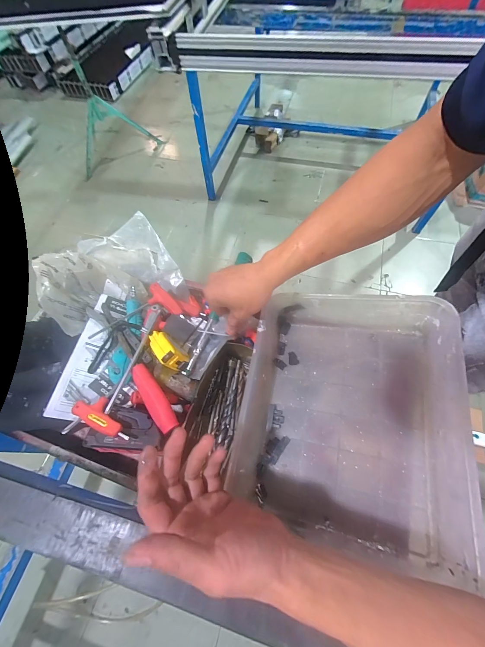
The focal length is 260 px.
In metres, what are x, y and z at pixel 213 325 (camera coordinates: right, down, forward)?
(-0.051, 0.004, 0.463)

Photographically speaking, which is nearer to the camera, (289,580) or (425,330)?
(289,580)

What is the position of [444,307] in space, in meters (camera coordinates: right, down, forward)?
(0.273, -0.021, 0.353)

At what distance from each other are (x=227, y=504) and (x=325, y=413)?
21.1 centimetres

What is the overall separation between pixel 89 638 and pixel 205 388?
1004mm

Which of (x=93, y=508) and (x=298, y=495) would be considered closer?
(x=93, y=508)

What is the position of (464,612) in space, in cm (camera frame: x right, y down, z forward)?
(16.3, 21.1, 19.1)

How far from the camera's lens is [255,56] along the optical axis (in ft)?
2.140

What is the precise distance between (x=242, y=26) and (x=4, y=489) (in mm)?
1445

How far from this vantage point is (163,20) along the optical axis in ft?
2.098

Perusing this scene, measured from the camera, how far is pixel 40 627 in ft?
2.750

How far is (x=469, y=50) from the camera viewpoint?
57.1 cm

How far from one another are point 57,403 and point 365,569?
0.416 meters

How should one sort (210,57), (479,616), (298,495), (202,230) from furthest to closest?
(202,230)
(210,57)
(298,495)
(479,616)

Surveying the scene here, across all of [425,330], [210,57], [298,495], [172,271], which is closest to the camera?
[298,495]

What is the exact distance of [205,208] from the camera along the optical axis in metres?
1.653

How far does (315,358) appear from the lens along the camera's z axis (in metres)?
0.450

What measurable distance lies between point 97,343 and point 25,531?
239mm

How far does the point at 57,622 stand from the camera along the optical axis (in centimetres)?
83.1

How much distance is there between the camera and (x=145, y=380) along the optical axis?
15.66 inches

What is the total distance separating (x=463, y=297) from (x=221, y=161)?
1680 millimetres

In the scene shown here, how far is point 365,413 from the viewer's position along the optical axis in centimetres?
39.4

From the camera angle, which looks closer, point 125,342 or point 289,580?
point 289,580
